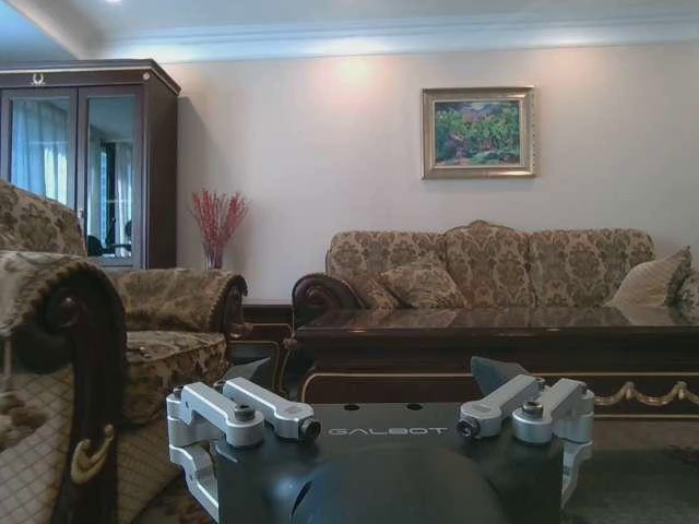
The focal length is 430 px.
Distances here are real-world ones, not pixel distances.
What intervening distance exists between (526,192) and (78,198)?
285.0cm

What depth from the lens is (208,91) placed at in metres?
2.995

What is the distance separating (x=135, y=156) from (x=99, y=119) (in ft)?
1.161

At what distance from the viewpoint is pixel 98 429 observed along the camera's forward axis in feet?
2.713

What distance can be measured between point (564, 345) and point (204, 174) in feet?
8.733

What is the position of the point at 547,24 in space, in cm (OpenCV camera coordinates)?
(134.1, -166.4, 288.7)

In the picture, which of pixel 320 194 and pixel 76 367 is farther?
pixel 320 194

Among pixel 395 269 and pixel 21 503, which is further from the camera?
pixel 395 269

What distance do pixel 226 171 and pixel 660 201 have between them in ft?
9.526

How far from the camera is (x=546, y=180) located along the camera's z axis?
2.849 meters

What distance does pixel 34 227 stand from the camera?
140.4 centimetres

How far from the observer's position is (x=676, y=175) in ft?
9.185

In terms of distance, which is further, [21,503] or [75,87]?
[75,87]

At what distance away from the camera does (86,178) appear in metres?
2.613

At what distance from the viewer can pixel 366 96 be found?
293.9 cm

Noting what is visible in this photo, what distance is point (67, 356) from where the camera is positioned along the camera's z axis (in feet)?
2.528

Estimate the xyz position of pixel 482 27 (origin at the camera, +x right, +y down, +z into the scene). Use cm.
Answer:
(90.1, -165.1, 291.0)

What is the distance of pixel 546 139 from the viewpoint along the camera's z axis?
2.861m

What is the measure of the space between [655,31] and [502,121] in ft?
3.902

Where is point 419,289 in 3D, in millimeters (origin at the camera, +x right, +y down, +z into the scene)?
(372, 111, 2307)

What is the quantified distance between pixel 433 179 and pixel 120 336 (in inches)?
93.67
